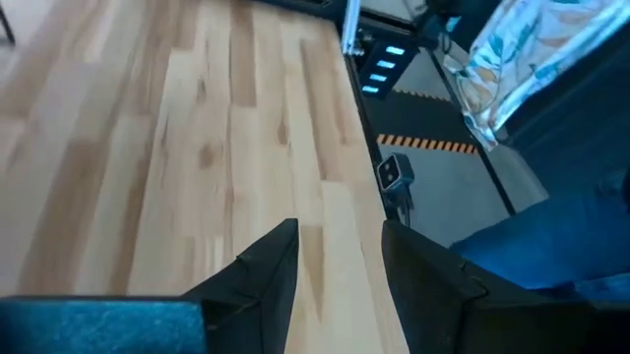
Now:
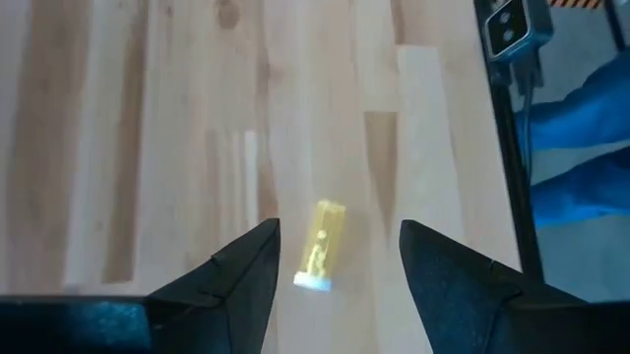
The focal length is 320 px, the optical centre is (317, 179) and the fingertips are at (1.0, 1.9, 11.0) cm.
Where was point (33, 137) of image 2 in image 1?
[50, 243]
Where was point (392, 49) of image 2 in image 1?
[318, 183]
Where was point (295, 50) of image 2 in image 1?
[252, 184]
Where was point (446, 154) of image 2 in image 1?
[358, 256]
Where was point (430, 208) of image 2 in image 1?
[349, 296]
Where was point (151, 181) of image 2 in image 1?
[140, 276]
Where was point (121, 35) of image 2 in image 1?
[129, 171]
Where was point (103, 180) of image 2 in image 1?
[102, 276]
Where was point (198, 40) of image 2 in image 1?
[185, 178]
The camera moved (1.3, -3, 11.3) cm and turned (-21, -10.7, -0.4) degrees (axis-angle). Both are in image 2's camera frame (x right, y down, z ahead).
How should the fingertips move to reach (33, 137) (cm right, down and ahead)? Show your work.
Match in image 1: (50, 243)
Lens distortion: small
With the camera's turn undone = (50, 243) rotated by (21, 10.7, 0.4) degrees = (139, 122)
Disparity in x = 139 − 33 = 106 px
Pixels from centre = 139 − 317 = -178 px
Depth = (focal length × move right − pixels from centre × move ahead) / disparity = (320 × 1.3 − (-178) × 11.3) / 106 = (416 − (-2011.4)) / 106 = 2427.4 / 106 = 22.9 cm
Right of the camera ≈ -20.6 cm
Down from the camera ≈ -3.1 cm
From the fingertips = (right, down, depth) − fingertips = (-20.6, -3.1, 22.9) − (1.0, 1.9, 11.0) = (-21.6, -5.0, 11.9) cm
Would closing now pinch that exact spot? no
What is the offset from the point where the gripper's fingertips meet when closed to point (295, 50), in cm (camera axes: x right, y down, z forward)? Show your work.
Match in image 1: (252, 184)
Lens distortion: small
With the camera's turn undone = (252, 184) rotated by (21, 10.7, 0.4) degrees = (312, 62)
Disparity in x = 312 − 295 = 17 px
Pixels from centre = 312 − 317 = -5 px
Depth = (focal length × move right − pixels from centre × move ahead) / disparity = (320 × 1.3 − (-5) × 11.3) / 17 = (416 − (-56.5)) / 17 = 472.5 / 17 = 27.8 cm
Right of the camera = (x − centre x) × depth / focal length = (295 − 317) × 27.8 / 320 = -1.9 cm
Down from the camera = (y − centre y) × depth / focal length = (50 − 179) × 27.8 / 320 = -11.2 cm
From the fingertips = (right, down, depth) − fingertips = (-1.9, -11.2, 27.8) − (1.0, 1.9, 11.0) = (-2.9, -13.1, 16.8) cm
Would closing now pinch that exact spot? no
